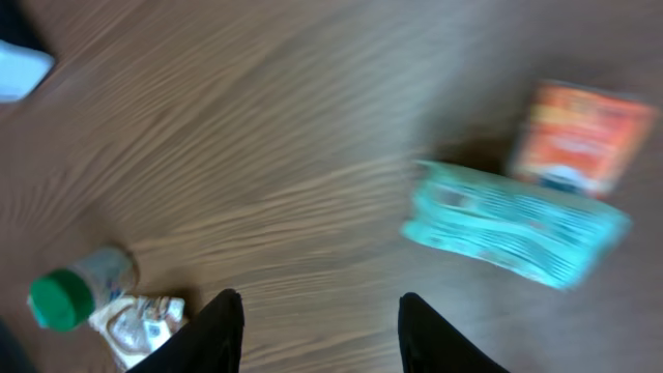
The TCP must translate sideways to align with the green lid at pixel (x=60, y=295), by 283 millimetres to the left.
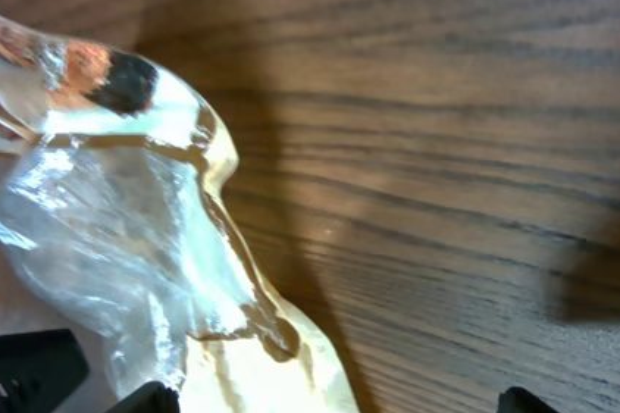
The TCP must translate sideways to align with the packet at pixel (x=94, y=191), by 66 millimetres to the left.
